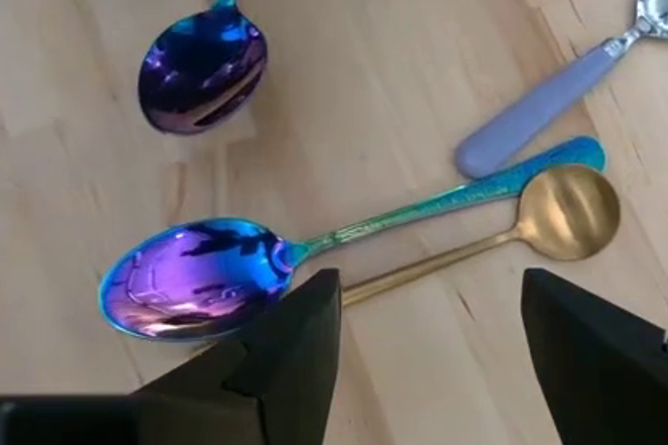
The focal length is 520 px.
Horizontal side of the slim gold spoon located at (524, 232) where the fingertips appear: left
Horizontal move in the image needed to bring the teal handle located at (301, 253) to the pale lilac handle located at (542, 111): right.
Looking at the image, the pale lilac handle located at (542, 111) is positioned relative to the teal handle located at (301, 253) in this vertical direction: up.
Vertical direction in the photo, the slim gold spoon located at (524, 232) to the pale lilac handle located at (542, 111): up.
